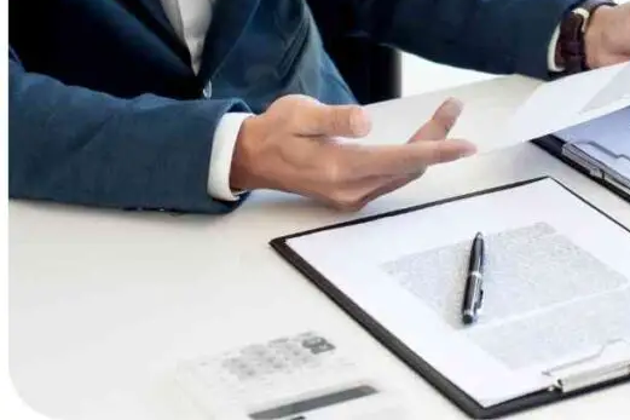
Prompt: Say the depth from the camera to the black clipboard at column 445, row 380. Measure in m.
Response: 1.472 metres

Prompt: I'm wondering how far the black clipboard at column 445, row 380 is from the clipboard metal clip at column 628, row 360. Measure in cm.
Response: 10.6 centimetres

